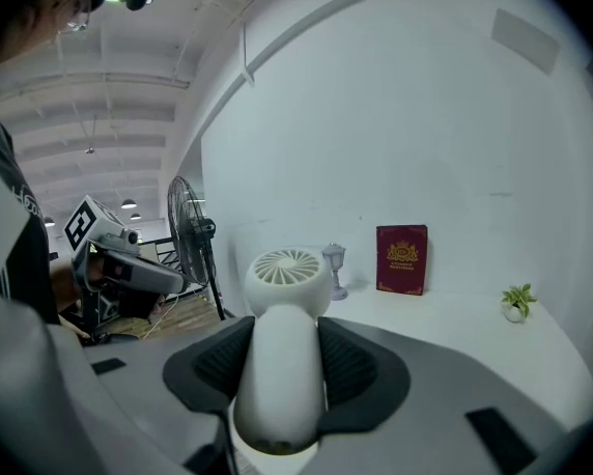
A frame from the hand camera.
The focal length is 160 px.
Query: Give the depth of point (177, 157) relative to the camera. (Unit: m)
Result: 1.971
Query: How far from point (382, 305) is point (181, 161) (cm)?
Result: 271.7
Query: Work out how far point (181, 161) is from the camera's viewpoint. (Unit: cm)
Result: 182.0
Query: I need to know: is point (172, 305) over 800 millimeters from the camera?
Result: Yep
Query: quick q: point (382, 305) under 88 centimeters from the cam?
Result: Yep
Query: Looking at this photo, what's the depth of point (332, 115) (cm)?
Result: 53.7
